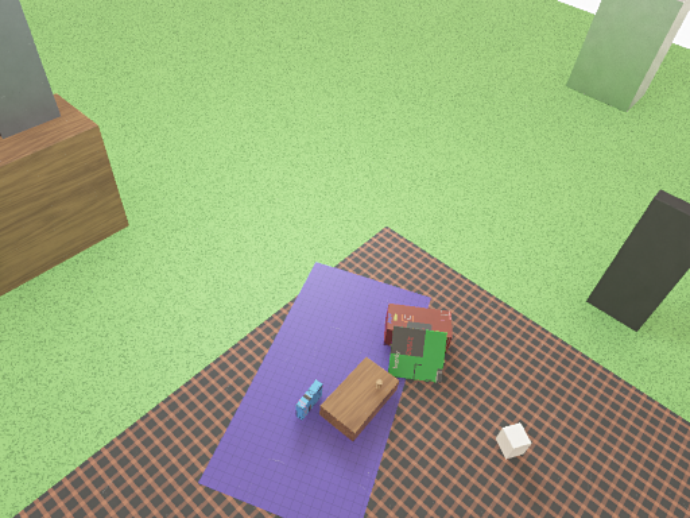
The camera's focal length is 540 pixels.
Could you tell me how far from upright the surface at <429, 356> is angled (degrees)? 51°.
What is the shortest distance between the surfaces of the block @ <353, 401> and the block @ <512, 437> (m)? 0.173 meters.
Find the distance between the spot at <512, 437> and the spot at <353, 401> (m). 0.248 meters.
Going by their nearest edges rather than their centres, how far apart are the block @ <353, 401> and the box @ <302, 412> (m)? 0.016 meters.
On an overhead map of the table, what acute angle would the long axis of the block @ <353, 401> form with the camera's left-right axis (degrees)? 51°.
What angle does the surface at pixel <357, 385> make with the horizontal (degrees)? 0°.
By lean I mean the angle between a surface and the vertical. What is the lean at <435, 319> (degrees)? 90°.
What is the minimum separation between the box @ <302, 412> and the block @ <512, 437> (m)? 0.287 meters.
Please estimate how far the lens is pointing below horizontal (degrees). 47°.
